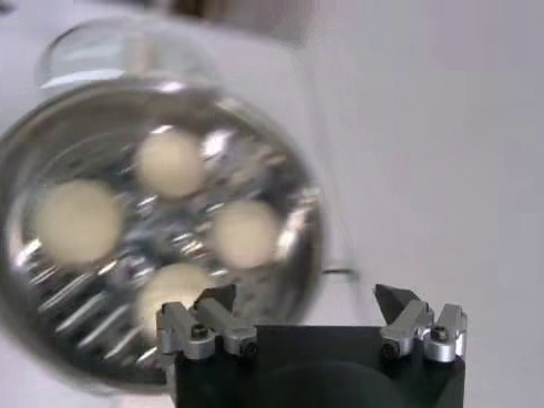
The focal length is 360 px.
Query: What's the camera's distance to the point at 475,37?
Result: 16.2 inches
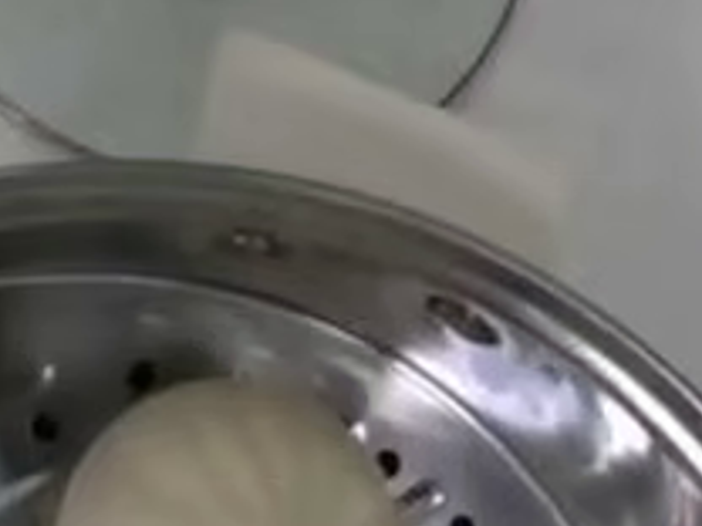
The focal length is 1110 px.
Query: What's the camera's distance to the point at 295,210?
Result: 8.9 inches
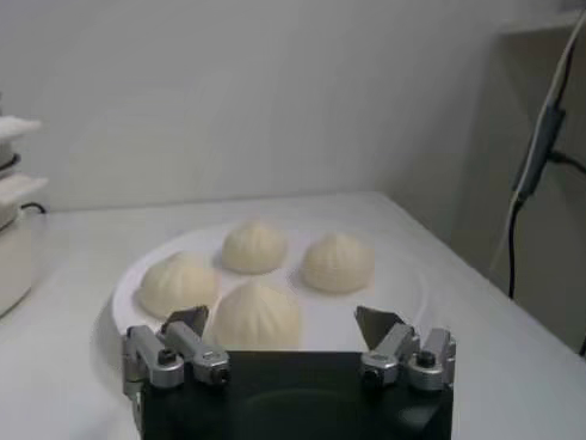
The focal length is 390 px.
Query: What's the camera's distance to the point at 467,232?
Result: 31.7 inches
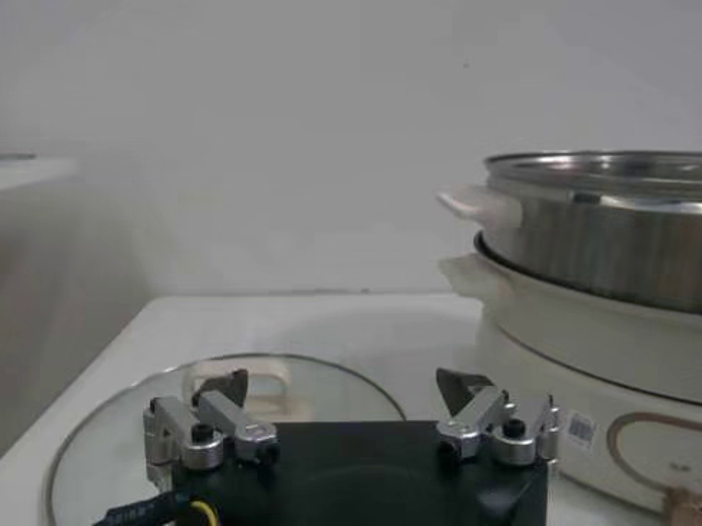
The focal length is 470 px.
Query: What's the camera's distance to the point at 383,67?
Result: 24.8 inches
